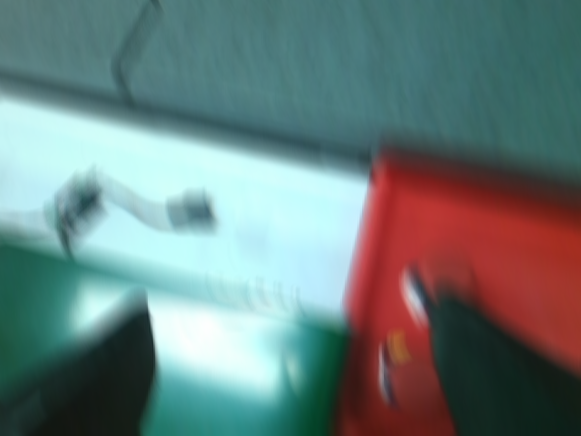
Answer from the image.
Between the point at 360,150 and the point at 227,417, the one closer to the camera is the point at 227,417.
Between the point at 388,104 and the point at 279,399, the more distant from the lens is the point at 388,104.
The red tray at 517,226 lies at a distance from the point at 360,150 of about 16.1 cm.
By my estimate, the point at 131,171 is 45.7 cm from the camera.
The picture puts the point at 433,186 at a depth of 41.7 cm.
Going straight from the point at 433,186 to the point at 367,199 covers 6.2 cm.
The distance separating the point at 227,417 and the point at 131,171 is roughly 26.3 cm.
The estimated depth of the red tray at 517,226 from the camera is 40.6 cm.
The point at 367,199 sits 42.8 cm from the camera.
